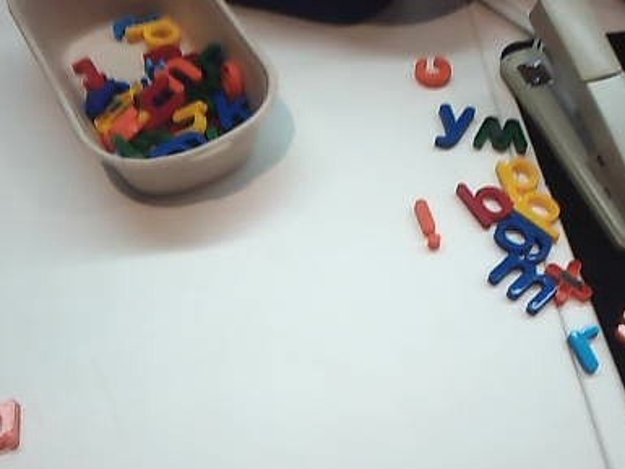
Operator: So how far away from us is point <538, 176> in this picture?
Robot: 17.1 in
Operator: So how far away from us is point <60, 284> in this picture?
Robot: 16.0 in
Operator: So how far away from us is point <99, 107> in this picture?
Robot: 18.2 in
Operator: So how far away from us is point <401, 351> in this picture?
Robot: 14.8 in
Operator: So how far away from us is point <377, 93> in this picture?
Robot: 19.1 in
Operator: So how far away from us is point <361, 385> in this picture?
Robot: 14.4 in
